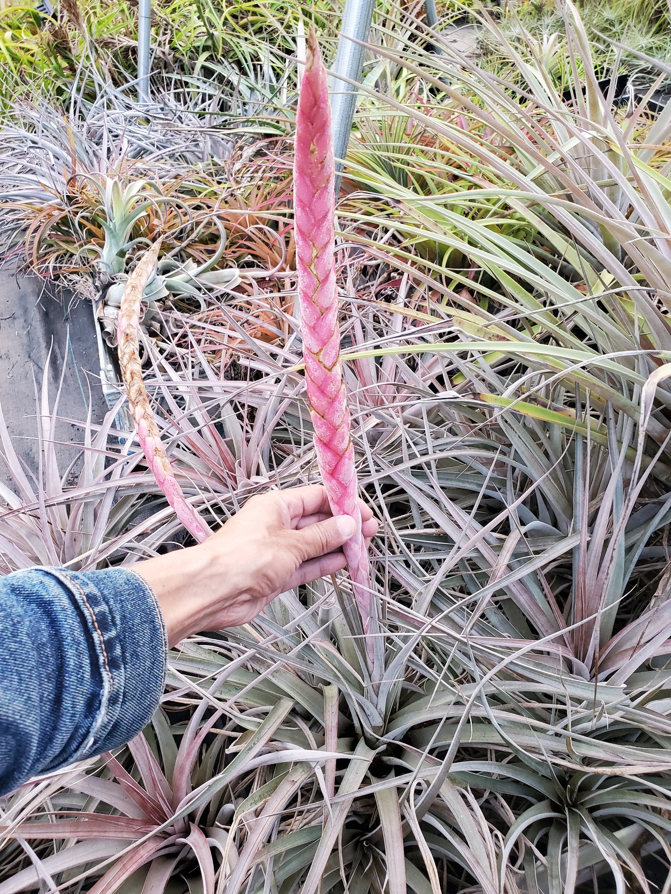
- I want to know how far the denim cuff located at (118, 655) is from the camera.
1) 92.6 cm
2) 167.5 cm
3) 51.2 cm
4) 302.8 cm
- 3
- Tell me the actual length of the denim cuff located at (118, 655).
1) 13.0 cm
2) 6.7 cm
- 1
